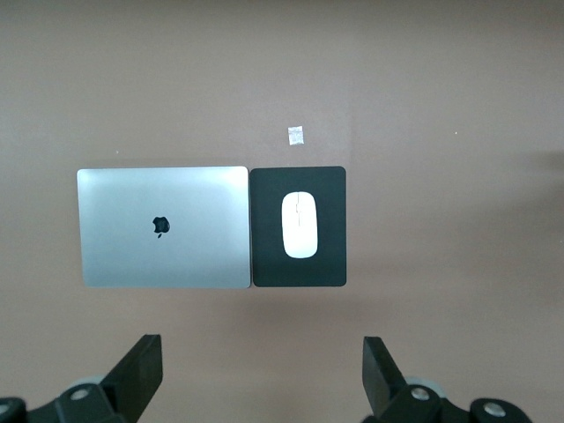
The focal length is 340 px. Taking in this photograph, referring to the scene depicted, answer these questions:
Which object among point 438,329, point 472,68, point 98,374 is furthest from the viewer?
point 98,374

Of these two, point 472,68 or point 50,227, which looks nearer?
point 472,68

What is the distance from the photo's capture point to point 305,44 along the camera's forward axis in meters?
0.563

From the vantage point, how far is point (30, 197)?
61.2 centimetres

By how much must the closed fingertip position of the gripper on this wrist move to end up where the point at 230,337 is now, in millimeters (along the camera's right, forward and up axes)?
(-87, 448, -158)

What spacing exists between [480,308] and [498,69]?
399 millimetres

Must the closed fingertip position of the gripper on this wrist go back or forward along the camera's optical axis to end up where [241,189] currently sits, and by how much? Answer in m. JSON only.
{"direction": "forward", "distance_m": 0.414}

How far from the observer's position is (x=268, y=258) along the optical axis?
595 millimetres

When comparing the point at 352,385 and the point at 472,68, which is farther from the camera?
the point at 352,385

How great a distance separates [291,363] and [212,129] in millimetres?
434

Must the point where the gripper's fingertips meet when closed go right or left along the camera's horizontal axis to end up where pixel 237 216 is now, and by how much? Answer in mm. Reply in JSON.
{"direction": "left", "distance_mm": 70}

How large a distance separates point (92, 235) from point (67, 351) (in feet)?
0.755

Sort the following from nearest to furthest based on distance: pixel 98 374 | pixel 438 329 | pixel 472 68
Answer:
pixel 472 68
pixel 438 329
pixel 98 374

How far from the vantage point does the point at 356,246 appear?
58.6 cm

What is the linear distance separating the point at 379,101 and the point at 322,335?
16.22 inches

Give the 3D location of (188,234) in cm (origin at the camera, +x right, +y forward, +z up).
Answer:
(-16.6, 58.8, -3.4)

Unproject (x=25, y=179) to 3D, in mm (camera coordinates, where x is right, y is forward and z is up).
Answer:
(-468, 610, 65)

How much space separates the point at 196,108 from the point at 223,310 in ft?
1.166

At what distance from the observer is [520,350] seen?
58.4 centimetres

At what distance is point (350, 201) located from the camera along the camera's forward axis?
1.903ft

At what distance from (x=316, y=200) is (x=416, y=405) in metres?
0.490

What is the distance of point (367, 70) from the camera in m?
0.560

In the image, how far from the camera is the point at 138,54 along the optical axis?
0.579 meters

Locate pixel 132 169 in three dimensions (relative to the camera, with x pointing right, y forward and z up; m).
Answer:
(-0.262, 0.586, 0.079)

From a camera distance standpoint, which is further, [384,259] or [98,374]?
[98,374]

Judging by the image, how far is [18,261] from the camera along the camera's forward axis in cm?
62.4

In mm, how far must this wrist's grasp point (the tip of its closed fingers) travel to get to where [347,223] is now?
438
